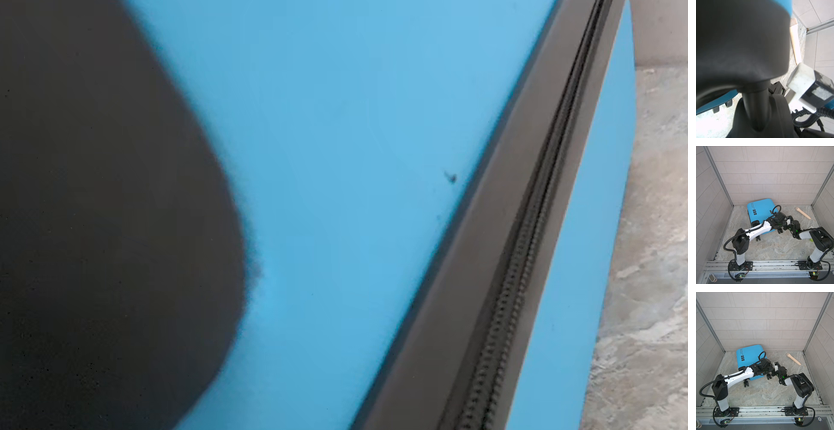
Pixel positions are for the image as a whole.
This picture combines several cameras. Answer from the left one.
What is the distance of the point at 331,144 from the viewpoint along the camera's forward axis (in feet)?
0.243

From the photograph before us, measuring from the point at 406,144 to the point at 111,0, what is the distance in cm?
4.2

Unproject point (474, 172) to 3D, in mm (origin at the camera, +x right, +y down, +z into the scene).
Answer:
(24, -6, 105)

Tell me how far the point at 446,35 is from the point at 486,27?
0.019 m

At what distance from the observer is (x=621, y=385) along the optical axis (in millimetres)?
212

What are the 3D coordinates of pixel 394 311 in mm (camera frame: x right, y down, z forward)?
(8, 13, 84)

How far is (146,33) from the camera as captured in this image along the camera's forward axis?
2.27 inches

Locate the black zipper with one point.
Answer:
[511, 295]

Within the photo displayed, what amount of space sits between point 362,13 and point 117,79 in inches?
1.41

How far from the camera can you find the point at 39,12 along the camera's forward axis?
0.055 metres

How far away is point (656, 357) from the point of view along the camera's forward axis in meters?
0.213

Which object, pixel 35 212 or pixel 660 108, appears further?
pixel 660 108

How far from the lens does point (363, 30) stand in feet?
0.267

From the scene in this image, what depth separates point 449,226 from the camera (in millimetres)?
96

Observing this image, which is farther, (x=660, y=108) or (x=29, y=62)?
(x=660, y=108)

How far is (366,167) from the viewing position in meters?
0.079

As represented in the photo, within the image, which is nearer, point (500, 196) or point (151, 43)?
point (151, 43)

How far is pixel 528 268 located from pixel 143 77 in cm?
7.4
